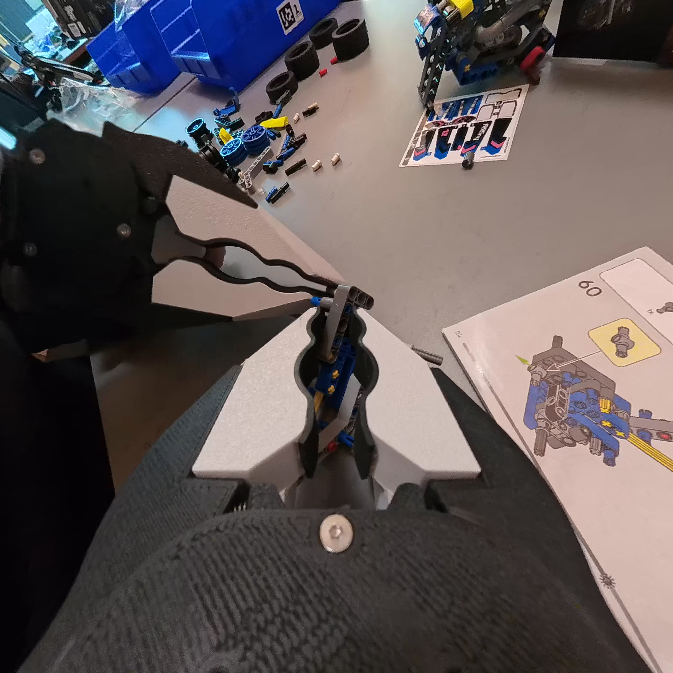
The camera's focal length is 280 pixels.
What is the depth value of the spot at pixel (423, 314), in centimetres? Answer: The depth is 17.0 cm.
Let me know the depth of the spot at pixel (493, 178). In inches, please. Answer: Its depth is about 7.7 in.
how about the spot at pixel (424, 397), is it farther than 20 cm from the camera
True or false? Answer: False.
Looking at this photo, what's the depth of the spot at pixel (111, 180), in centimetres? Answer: 12.9 cm or so.
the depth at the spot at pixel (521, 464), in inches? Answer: That's 2.6 in.
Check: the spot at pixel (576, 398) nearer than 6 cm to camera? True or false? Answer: False.
